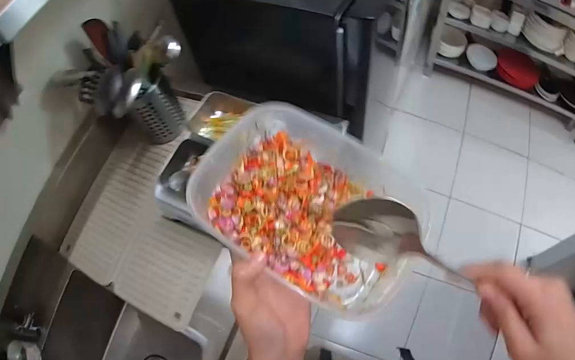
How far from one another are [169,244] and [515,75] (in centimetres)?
190.9

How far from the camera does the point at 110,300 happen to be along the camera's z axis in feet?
3.045

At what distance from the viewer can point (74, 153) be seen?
29.30 inches

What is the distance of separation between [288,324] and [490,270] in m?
0.180

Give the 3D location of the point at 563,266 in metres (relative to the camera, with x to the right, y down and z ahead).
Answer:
(1.099, 0.328, 1.038)

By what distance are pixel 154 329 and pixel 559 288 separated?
991 mm

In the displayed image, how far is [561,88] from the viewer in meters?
1.489

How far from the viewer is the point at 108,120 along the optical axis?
82.5cm

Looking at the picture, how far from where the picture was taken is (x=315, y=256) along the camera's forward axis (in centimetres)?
32.5

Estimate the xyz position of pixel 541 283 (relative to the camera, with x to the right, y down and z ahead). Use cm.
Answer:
(16.8, 6.6, 17.8)

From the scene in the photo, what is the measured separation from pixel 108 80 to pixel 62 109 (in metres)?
0.259

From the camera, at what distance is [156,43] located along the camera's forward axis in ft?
2.201

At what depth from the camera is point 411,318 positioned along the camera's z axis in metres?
1.280

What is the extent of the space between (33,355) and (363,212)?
862 mm

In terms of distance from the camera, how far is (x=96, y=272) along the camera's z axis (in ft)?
2.272

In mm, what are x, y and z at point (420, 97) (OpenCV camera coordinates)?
(712, -454, 1757)

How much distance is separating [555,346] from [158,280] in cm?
70.3

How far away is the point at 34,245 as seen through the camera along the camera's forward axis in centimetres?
66.5
